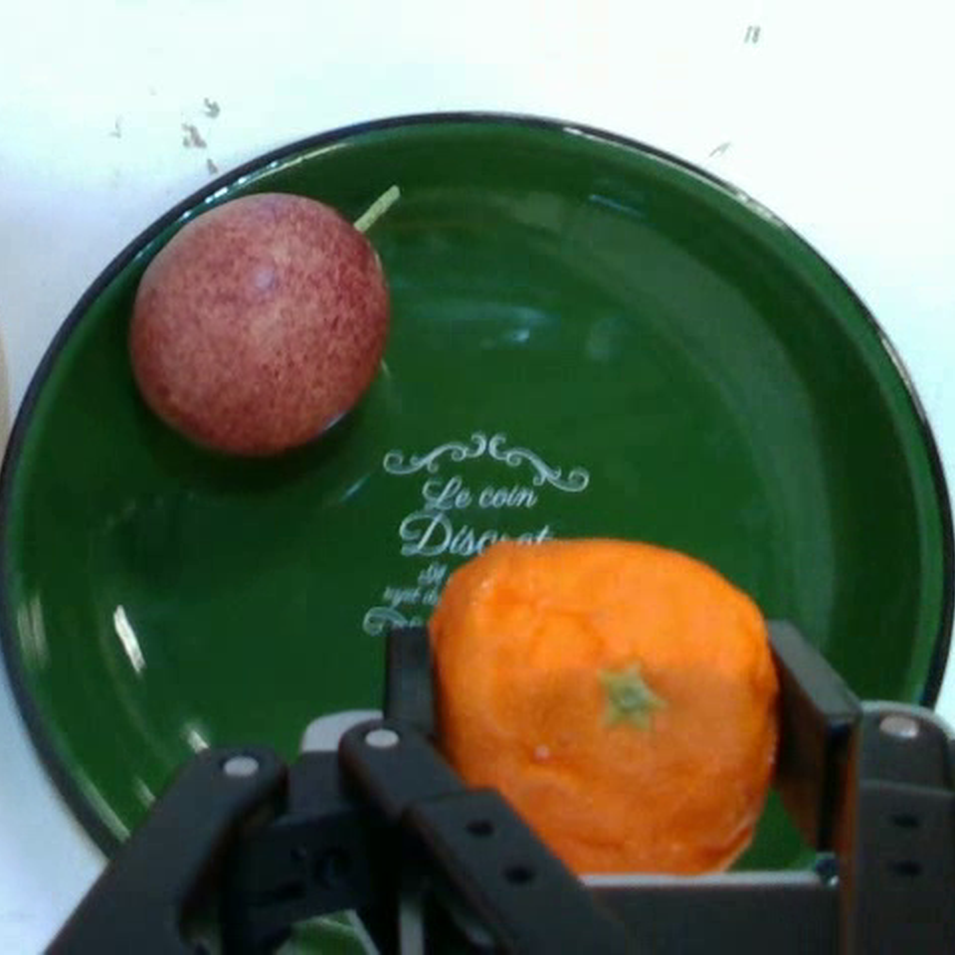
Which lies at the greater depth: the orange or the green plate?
The green plate.
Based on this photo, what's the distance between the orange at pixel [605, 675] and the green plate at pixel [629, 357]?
183 millimeters.
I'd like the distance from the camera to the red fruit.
274 millimeters.
